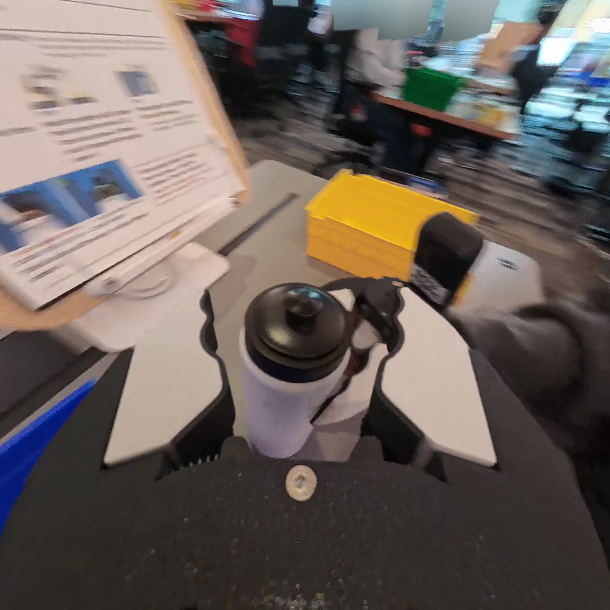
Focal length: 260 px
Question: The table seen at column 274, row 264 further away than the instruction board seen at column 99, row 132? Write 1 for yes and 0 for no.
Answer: 1

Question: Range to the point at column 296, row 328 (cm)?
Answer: ~14.1 cm

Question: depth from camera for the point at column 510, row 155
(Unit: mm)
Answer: ~3498 mm

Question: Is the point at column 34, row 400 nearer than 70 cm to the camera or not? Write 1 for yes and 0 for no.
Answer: 1

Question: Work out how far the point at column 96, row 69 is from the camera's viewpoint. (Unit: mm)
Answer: ~235 mm

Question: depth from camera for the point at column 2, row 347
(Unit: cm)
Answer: ~31.5 cm

